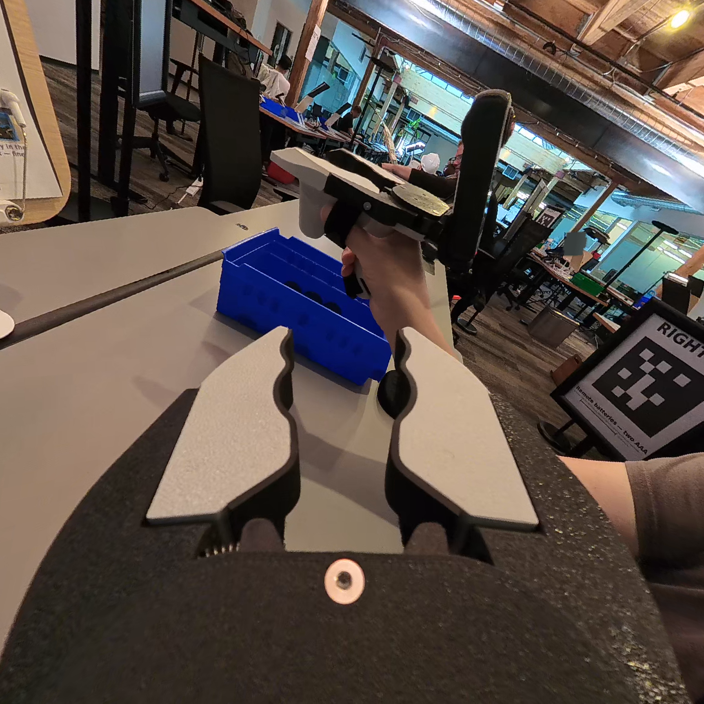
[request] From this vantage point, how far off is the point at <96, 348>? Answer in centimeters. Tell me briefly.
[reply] Roughly 36.6 centimeters.
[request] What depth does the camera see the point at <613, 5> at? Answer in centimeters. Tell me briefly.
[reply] I'd say 365.0 centimeters.
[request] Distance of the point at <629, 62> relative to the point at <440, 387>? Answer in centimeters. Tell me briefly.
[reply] Looks like 685.8 centimeters.
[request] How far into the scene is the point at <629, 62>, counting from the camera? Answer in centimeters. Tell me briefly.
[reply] About 440.1 centimeters from the camera.
